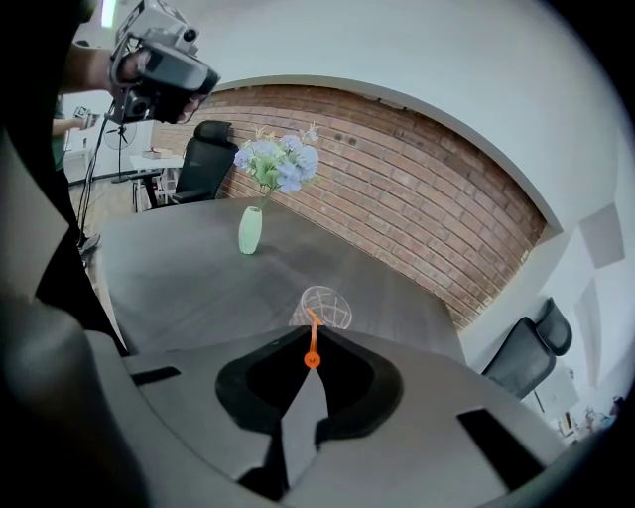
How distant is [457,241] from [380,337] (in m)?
0.574

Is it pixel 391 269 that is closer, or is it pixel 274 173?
pixel 274 173

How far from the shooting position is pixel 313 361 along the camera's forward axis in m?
0.095

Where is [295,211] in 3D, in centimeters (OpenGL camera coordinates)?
(-12.9, 23.4, -82.1)

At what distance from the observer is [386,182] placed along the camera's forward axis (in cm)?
58.9

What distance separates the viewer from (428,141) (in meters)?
0.452

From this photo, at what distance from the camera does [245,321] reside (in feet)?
0.802

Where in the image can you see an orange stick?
(313, 336)

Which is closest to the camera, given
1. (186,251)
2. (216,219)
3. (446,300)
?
(186,251)

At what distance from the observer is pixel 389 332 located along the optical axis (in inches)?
13.67

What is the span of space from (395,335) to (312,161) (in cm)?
45.2

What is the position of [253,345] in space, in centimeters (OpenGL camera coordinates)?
(-10.7, -15.4, -21.5)

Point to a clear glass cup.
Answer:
(324, 307)

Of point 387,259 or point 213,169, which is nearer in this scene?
point 387,259

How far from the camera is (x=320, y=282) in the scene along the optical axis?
16.51 inches

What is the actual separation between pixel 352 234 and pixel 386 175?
0.319 m

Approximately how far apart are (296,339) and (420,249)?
0.720 meters

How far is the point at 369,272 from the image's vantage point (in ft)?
1.889

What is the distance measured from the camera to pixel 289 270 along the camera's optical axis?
40.9 centimetres
